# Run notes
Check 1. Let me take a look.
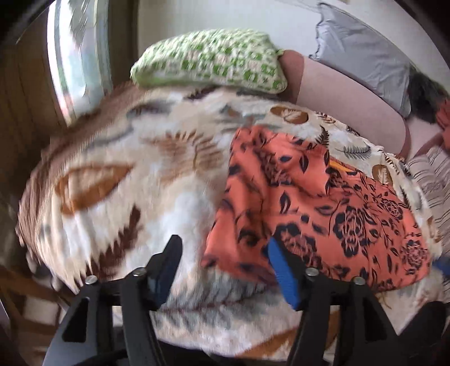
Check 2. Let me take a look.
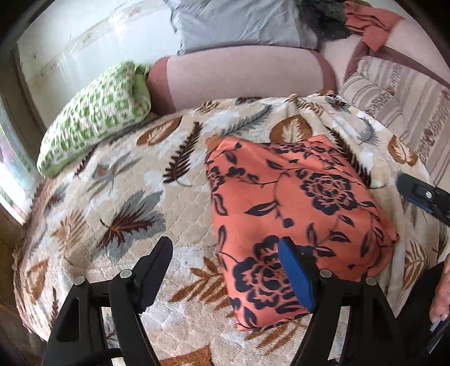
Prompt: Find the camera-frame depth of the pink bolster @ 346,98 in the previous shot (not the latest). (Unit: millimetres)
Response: about 506 millimetres

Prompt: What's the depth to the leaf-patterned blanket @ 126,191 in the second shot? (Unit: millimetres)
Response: about 327 millimetres

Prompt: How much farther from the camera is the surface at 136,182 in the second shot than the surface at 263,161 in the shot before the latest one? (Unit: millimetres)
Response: 83 millimetres

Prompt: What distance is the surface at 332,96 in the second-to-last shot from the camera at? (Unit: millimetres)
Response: about 519 millimetres

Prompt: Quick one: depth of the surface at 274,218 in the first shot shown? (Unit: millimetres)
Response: about 204 millimetres

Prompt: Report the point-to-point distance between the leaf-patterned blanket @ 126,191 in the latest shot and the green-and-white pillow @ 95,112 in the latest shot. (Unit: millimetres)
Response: about 350 millimetres

